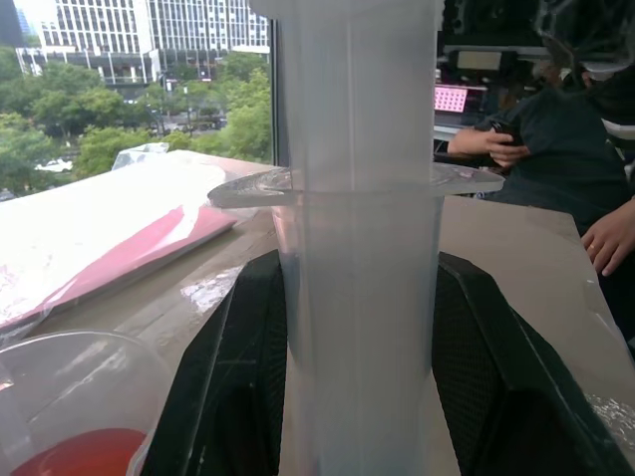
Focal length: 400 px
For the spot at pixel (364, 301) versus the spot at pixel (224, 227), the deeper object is the spot at pixel (224, 227).
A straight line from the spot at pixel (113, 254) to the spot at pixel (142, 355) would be 262 mm long.
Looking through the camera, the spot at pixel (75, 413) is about 190 mm away.
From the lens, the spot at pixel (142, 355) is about 187 mm away.
